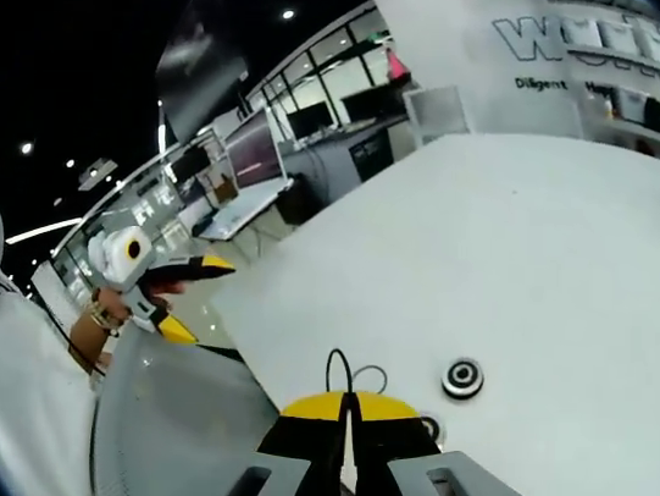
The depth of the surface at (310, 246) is 60 cm.
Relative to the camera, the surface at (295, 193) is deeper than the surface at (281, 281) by 242 cm.
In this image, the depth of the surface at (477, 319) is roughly 26 cm.
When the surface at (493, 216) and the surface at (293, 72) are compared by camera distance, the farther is the surface at (293, 72).
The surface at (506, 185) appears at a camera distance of 49 cm.
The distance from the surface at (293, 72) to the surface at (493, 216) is 476 cm.
